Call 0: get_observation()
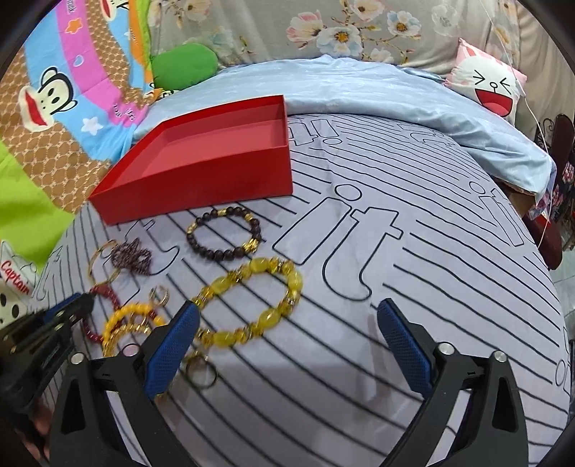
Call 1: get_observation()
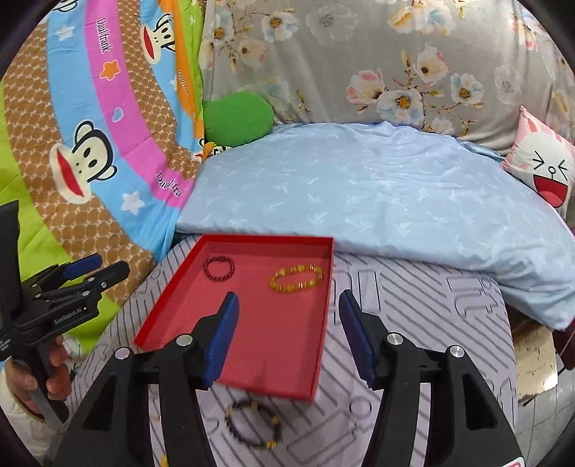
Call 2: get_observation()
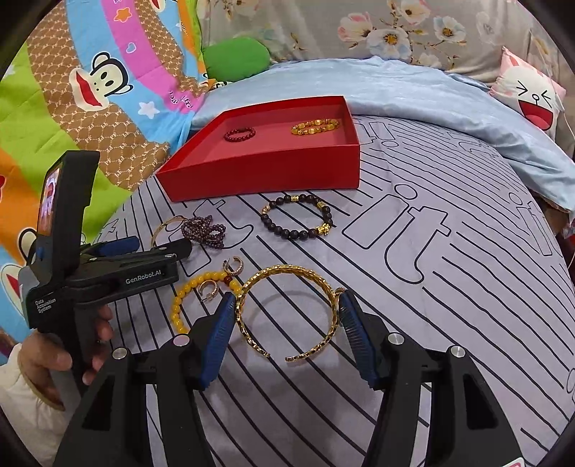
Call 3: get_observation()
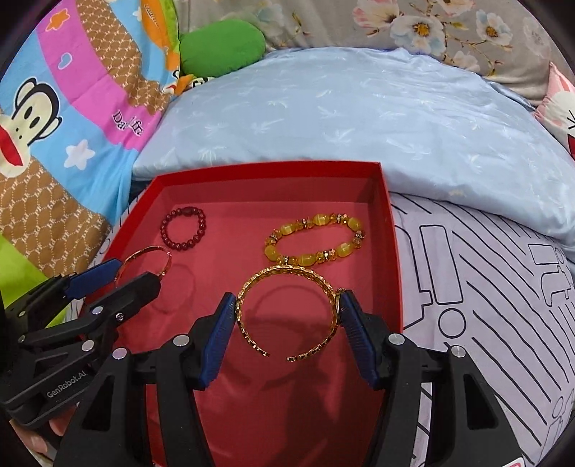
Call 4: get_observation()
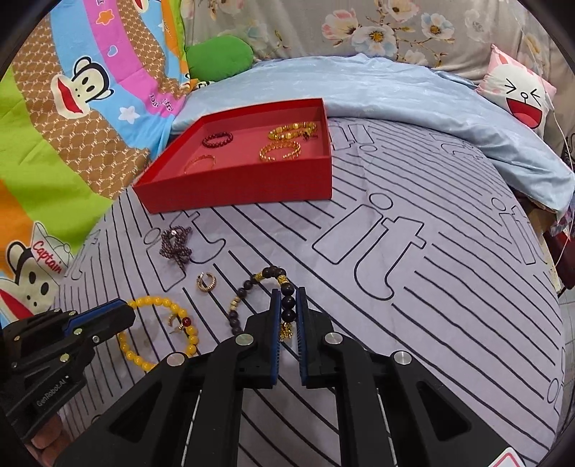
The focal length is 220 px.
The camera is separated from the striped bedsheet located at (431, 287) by 5.9 inches.
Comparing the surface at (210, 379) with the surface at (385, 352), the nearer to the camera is the surface at (210, 379).
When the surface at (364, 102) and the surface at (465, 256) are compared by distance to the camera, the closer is the surface at (465, 256).
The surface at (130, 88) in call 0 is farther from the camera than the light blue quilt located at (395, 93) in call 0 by 3.3 inches.
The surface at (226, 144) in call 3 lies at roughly 9.7 inches from the camera.
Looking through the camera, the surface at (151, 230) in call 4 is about 9.5 inches away.
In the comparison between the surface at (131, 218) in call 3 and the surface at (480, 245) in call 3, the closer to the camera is the surface at (480, 245) in call 3.
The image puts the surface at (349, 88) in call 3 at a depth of 12.6 inches.
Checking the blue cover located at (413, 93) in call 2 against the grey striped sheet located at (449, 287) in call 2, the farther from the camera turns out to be the blue cover.
